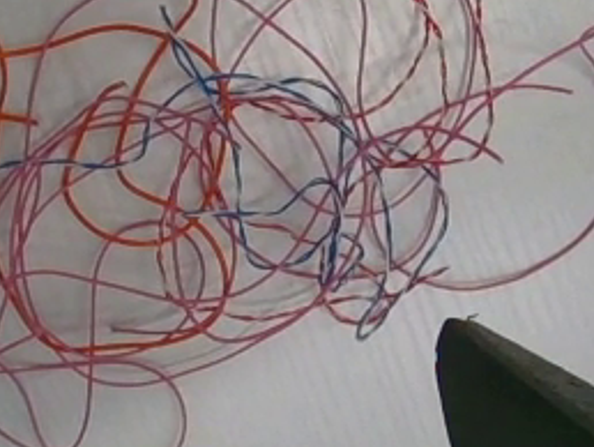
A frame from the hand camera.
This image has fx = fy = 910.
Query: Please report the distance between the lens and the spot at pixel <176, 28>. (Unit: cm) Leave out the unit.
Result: 28.4
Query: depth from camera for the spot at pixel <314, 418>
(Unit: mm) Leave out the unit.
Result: 316
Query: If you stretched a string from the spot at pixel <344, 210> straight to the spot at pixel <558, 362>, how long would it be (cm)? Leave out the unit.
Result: 9.5
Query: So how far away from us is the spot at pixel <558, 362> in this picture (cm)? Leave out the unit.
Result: 33.0
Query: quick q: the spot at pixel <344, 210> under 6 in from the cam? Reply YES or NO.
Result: NO
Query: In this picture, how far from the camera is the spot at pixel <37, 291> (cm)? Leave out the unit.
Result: 29.0
